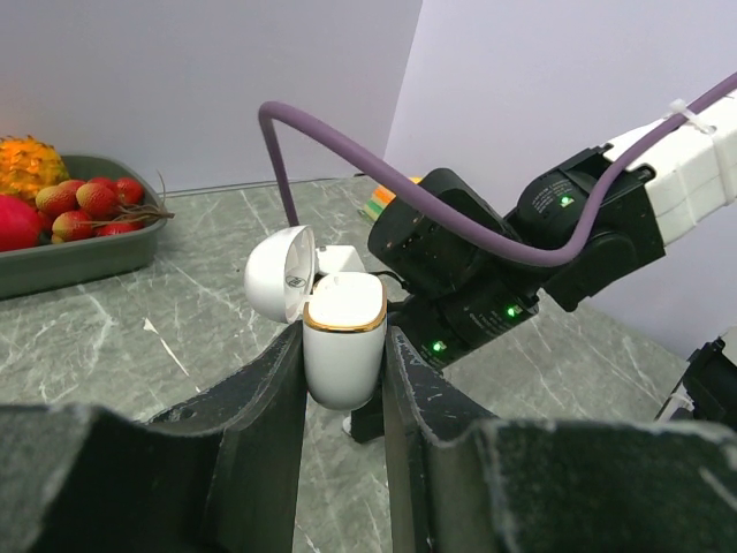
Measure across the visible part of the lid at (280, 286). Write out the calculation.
Physical size ≈ 2.6 cm
Opposite edges: (280, 230), (280, 322)
Size in the image = 322 - 230 = 92 px
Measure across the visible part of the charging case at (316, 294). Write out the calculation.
Physical size ≈ 5.0 cm
Opposite edges: (275, 232), (376, 382)
Size in the image = sqrt((376 - 275)^2 + (382 - 232)^2) = 181 px
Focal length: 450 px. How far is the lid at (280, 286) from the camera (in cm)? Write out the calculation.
Depth = focal length * physical size / size in the image = 450 * 2.6 / 92 = 12.7 cm
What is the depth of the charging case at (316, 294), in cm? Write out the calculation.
Depth = focal length * physical size / size in the image = 450 * 5.0 / 181 = 12.4 cm
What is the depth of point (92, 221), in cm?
50.9
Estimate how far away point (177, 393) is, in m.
0.41
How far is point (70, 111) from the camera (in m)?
0.62
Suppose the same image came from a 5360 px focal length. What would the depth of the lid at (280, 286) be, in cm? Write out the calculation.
Depth = focal length * physical size / size in the image = 5360 * 2.6 / 92 = 151.5 cm
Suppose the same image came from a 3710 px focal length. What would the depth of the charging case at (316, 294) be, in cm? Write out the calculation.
Depth = focal length * physical size / size in the image = 3710 * 5.0 / 181 = 102.5 cm
